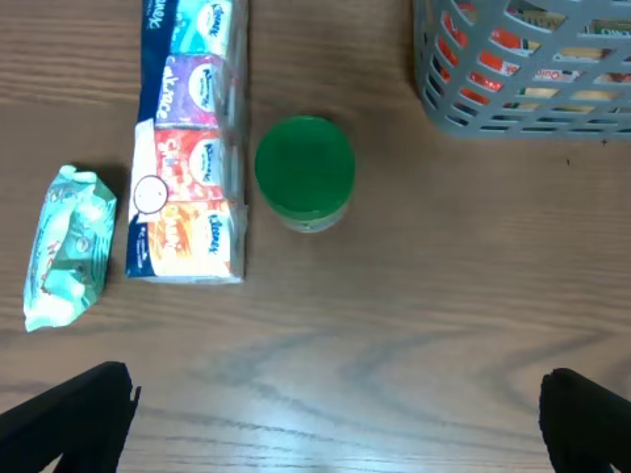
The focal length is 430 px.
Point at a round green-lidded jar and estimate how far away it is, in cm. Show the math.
Location: (305, 171)
Endpoints: (254, 174), (354, 174)
Size in the image = 354 - 254 = 100 px
Real size ≈ 6.4 cm
Depth = focal length * real size / size in the image = 430 * 6.4 / 100 = 27.5 cm
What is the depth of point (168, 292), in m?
0.344
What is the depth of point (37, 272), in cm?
29.2
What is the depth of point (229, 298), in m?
0.345
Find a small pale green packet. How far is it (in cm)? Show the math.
Location: (69, 247)
Endpoints: (57, 326), (85, 170)
Size in the image = sqrt((85 - 57)^2 + (326 - 170)^2) = 158 px
Real size ≈ 11.9 cm
Depth = focal length * real size / size in the image = 430 * 11.9 / 158 = 32.4 cm
